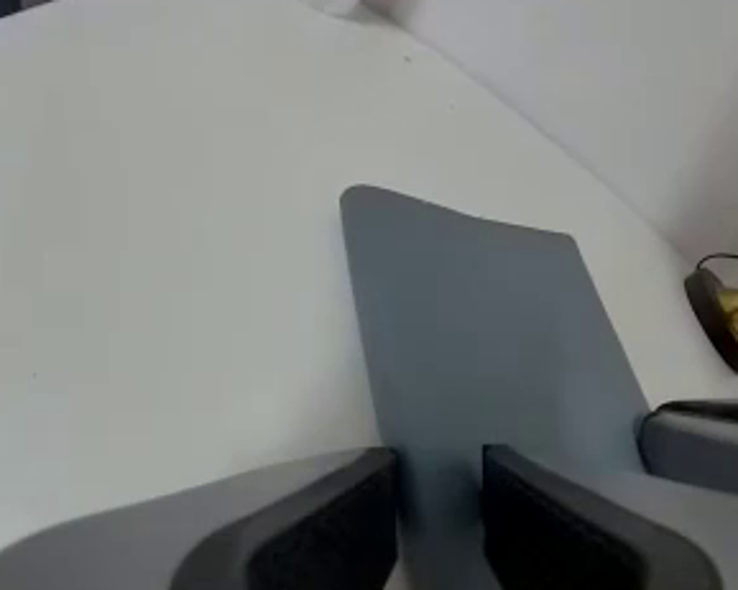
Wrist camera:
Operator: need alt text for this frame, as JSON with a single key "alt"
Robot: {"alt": "Wrist camera view of two dark gripper fingers over a flat grey panel on a white surface"}
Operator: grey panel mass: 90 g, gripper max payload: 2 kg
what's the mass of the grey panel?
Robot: 90 g
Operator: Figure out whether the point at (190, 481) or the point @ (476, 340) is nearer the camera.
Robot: the point at (190, 481)
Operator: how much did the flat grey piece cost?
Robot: Can't tell, nothing in the photo shows its price.
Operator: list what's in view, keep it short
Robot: gripper fingers, flat grey panel, white surface, dark object at right edge
